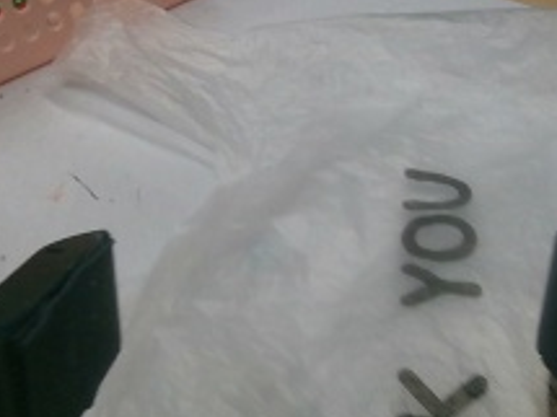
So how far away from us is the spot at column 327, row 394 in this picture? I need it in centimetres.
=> 17.2 centimetres
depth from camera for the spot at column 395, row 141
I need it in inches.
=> 10.2 inches
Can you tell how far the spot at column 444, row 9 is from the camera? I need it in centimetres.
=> 36.0 centimetres
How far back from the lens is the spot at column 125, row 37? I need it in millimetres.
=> 320 millimetres
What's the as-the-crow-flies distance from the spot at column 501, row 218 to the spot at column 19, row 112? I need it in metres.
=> 0.237 metres
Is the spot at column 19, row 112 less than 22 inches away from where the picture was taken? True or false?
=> true
